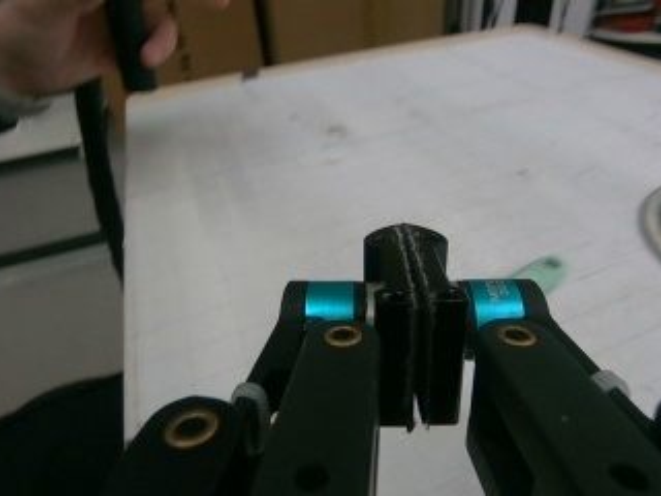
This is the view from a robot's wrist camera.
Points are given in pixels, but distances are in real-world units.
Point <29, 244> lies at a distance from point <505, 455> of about 1.66 metres.
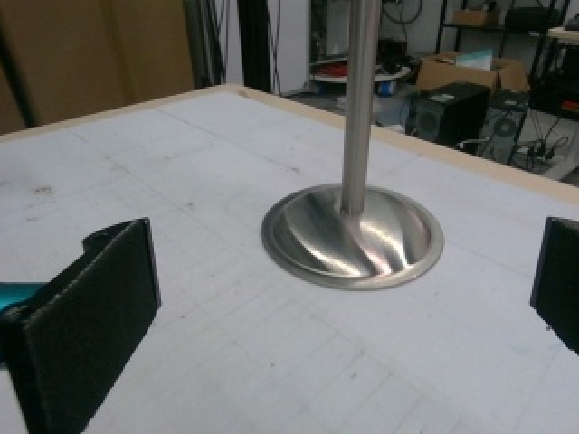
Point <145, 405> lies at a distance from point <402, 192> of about 0.28 metres.
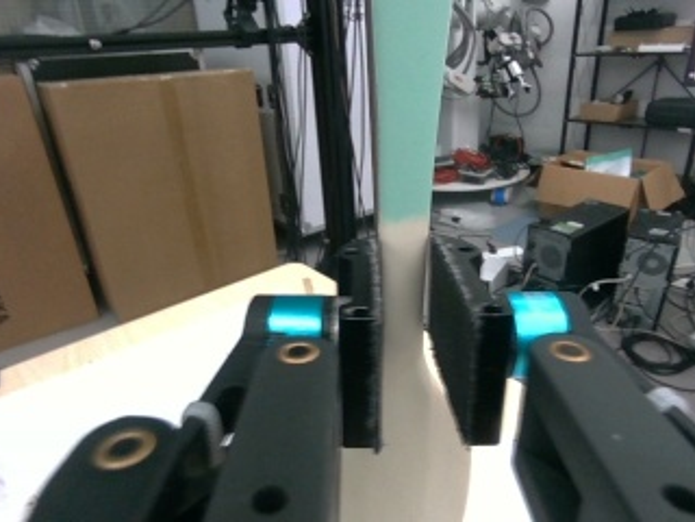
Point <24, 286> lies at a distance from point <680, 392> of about 2.17 metres.
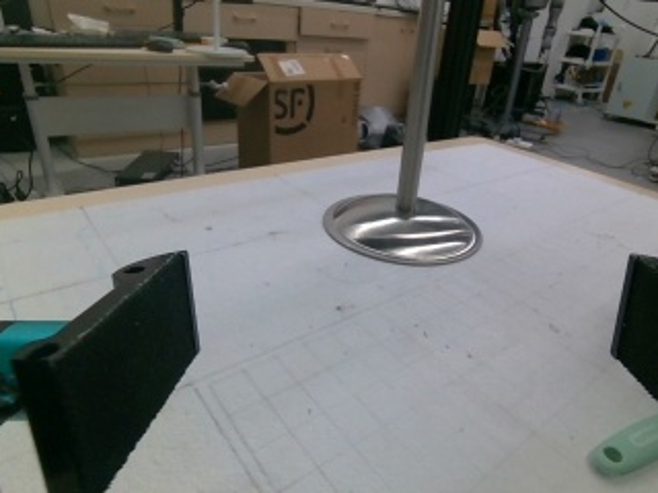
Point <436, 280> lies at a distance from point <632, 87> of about 4.38 metres.
